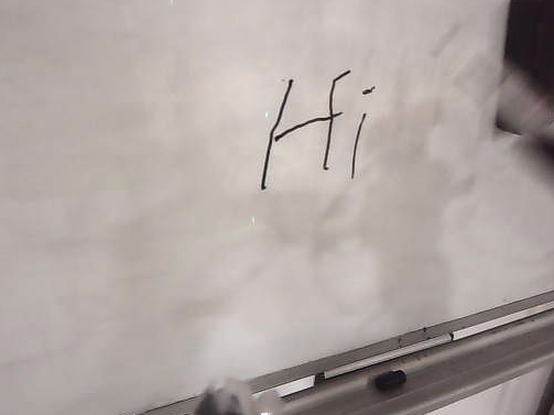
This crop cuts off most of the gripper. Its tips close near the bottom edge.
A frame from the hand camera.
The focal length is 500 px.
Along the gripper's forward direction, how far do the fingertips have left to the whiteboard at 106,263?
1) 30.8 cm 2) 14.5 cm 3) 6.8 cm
2
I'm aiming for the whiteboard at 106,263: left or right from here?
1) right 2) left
2
